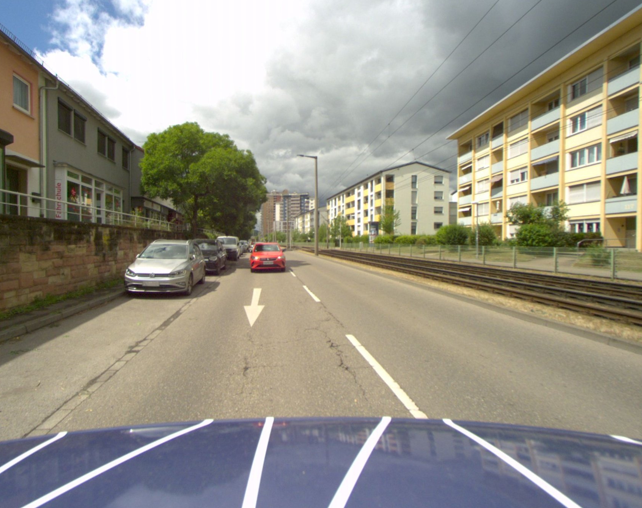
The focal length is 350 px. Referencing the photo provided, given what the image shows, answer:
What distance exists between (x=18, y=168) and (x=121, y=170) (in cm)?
987

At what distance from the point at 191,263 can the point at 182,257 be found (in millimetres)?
971

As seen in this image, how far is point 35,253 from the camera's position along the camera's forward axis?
6.29 metres

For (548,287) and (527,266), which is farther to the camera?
(527,266)

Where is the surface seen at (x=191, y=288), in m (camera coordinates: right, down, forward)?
(-3.82, 1.00, 9.53)

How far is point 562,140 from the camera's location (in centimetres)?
3011

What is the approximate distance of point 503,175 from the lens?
3798 cm

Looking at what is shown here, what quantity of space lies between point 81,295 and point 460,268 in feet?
62.8

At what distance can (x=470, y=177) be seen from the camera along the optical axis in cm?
4485

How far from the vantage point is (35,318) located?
6036 millimetres

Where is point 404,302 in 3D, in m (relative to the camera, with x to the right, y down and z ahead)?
(1.94, 1.18, 8.93)

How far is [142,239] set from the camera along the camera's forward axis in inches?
483

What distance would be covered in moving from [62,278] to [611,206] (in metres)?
31.4

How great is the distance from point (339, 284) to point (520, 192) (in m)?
30.3

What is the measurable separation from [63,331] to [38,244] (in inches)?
81.7

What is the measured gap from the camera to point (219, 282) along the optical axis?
44.6 feet

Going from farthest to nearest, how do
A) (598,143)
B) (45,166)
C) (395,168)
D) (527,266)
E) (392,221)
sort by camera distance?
(395,168) > (392,221) > (598,143) > (527,266) > (45,166)

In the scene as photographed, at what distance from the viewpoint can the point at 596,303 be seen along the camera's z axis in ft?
32.4

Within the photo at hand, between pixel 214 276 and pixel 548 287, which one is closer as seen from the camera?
pixel 548 287

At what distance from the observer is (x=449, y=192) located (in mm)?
64661

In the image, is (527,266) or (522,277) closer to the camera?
(522,277)

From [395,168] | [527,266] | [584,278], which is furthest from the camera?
[395,168]

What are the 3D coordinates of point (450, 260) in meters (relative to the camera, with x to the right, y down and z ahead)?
(8.65, 0.42, 25.61)
